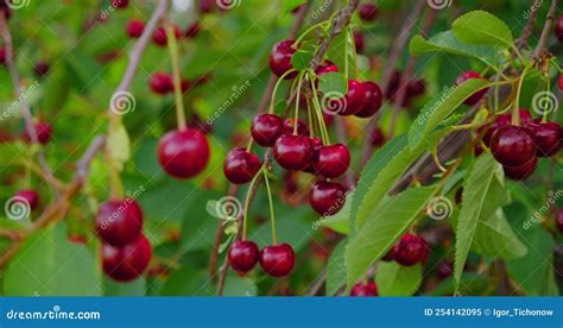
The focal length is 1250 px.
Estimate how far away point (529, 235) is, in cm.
63.3
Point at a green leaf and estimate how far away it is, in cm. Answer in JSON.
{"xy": [473, 207], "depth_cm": 48.2}
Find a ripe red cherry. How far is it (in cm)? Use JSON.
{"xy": [183, 152], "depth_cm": 53.0}
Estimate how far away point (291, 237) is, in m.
0.662
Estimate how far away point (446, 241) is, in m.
0.734
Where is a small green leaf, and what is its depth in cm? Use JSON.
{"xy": [482, 30], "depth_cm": 50.2}
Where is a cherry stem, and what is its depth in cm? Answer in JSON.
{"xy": [176, 76], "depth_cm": 52.6}
